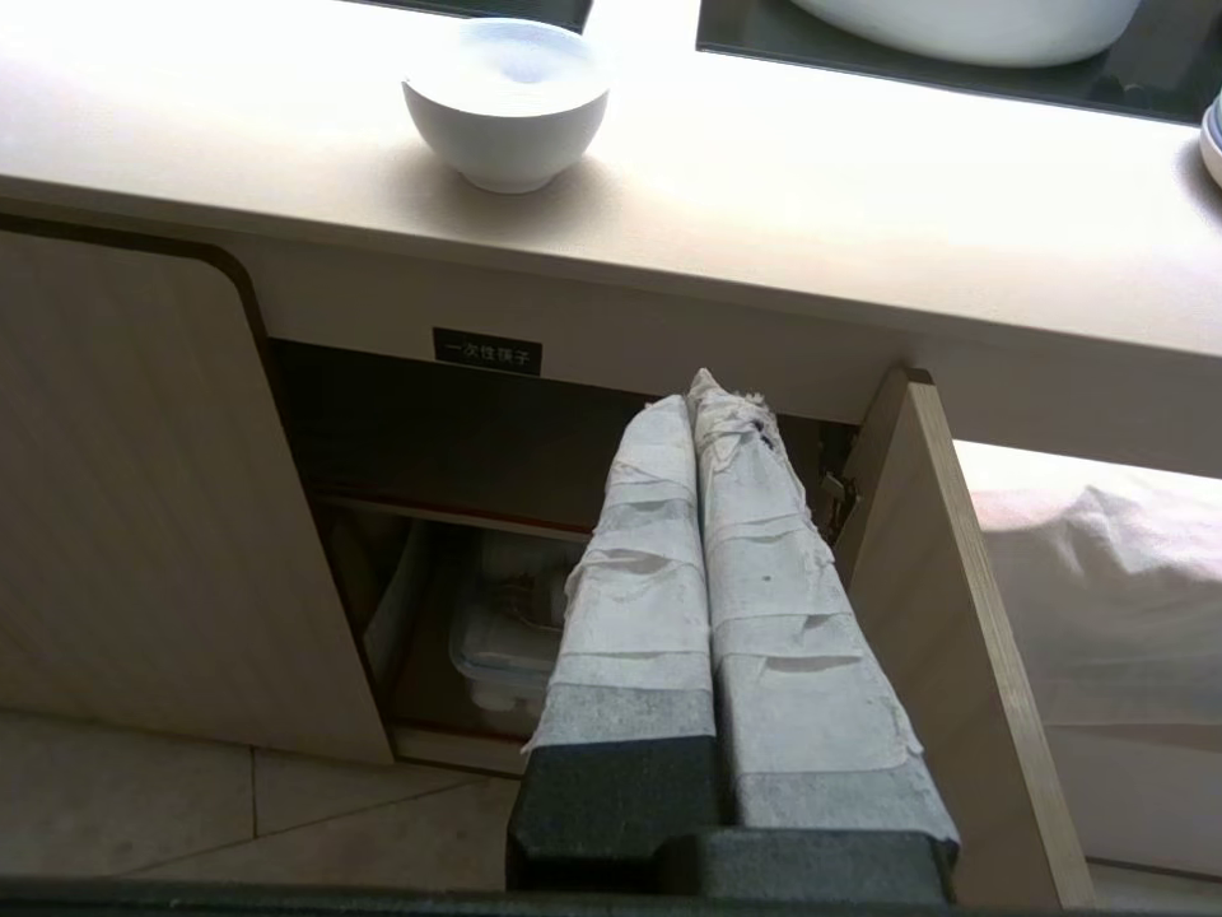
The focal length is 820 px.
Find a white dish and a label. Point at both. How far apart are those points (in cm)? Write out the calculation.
White dish: pixel (505, 87), depth ≈ 48.4 cm
Label: pixel (466, 348), depth ≈ 51.0 cm
Offset in the image plane ≈ 15.4 cm
Depth offset = 51.0 − 48.4 = 2.6 cm
Total distance = √(offset in the image plane² + depth offset²) = √(15.4² + 2.6²) = 15.6 cm
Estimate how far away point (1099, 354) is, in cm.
44.5
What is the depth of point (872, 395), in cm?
49.4
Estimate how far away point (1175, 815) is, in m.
1.003
